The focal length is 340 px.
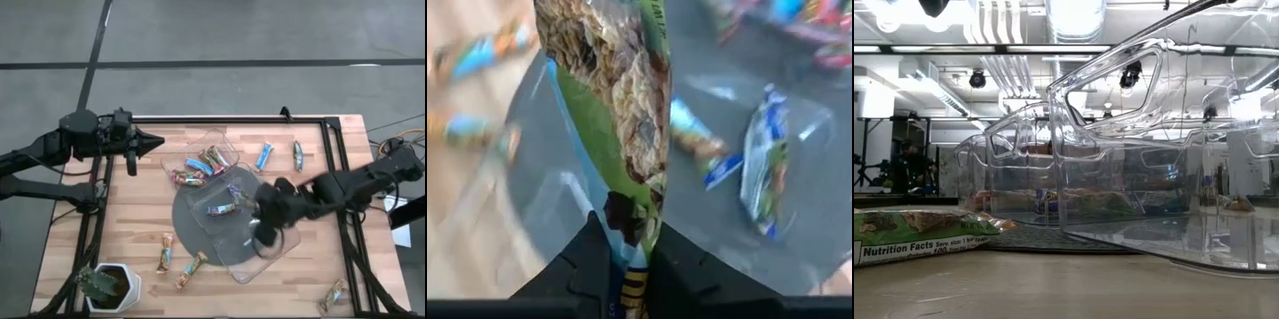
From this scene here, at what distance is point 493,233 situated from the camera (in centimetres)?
34.9

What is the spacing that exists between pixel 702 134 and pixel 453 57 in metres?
0.292

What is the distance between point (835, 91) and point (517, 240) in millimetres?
349

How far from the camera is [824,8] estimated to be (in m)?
0.345

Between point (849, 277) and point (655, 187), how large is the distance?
31.6cm

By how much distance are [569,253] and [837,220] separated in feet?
1.066

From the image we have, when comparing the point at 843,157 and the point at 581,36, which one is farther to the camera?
the point at 843,157

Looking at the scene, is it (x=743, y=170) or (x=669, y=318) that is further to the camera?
(x=743, y=170)

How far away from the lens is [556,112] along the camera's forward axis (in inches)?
14.87

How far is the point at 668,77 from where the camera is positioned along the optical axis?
8.7 cm

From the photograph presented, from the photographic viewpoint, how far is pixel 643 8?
0.273 ft

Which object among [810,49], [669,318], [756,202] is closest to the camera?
[669,318]

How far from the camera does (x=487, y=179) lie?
364mm

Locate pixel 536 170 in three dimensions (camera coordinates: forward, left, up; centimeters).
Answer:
(36.2, 11.1, -1.1)

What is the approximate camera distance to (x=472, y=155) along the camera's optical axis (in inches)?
14.63

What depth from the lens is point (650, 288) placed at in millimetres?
86

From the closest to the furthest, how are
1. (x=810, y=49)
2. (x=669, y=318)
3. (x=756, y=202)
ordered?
1. (x=669, y=318)
2. (x=756, y=202)
3. (x=810, y=49)

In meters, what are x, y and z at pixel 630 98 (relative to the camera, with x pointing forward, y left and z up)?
(0.079, 0.002, 0.014)

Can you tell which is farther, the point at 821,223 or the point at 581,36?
the point at 821,223

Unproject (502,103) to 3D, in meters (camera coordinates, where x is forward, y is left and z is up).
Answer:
(0.385, 0.158, 0.065)

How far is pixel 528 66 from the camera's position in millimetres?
395

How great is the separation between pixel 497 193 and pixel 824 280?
327mm

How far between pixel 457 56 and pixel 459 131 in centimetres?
9.0
